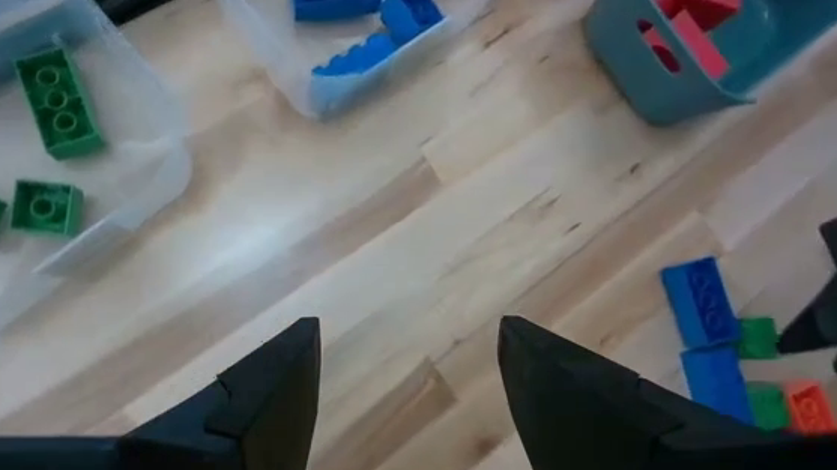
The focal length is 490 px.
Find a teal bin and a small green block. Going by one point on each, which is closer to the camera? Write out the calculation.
Teal bin: at (788, 14), depth ≈ 42.6 cm
Small green block: at (758, 341), depth ≈ 37.3 cm
Comparison: 37.3 < 42.6
Closer: small green block
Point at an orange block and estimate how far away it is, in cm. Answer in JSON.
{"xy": [812, 416], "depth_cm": 37.1}
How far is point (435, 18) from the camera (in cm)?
35.2
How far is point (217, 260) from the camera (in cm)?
33.4
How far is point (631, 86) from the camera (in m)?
0.387
